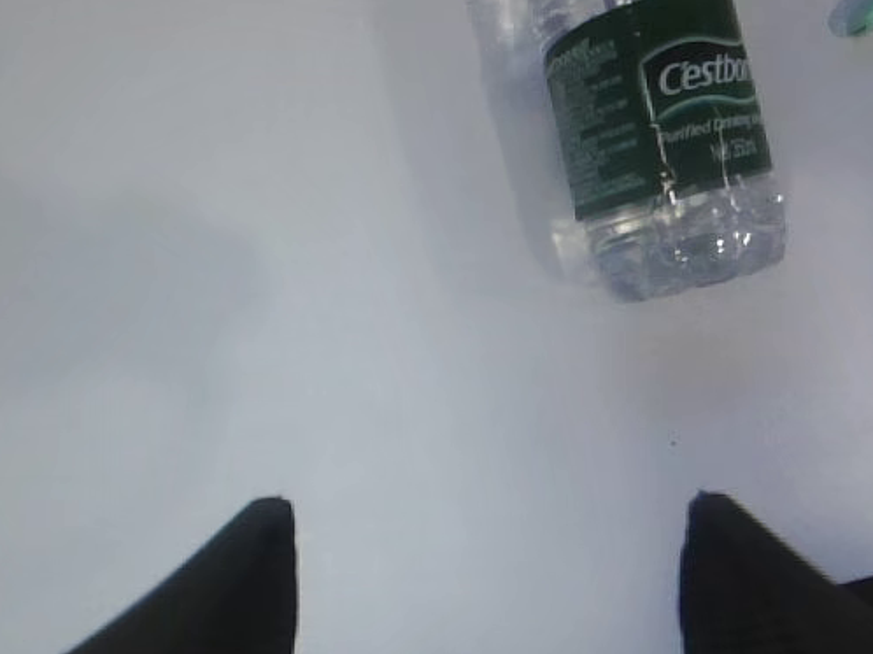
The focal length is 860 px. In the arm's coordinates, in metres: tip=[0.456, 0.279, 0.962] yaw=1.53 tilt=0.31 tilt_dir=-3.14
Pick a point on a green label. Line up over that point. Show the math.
Green label: at (652, 92)
Spot straight below the gripper: (488, 387)
Gap right in the image ≈ 0.045 m
Gap up in the image ≈ 0.091 m
Image right, in the arm's axes = (cos(yaw), sin(yaw)) = (cos(1.53), sin(1.53)) = (0.041, 0.999)
Image up, in the arm's axes = (-sin(yaw), cos(yaw)) = (-0.999, 0.041)
Move = gap right · image right + gap up · image up = 0.045 · (0.041, 0.999) + 0.091 · (-0.999, 0.041) = (-0.089, 0.049) m
Target = tip + move = (0.456, 0.279) + (-0.089, 0.049) = (0.367, 0.328) m
Length of the move = √((-0.089)² + 0.049²) = 0.102 m
Lined up before moving (within 0.02 m)? 0.102 ≥ 0.02, so no
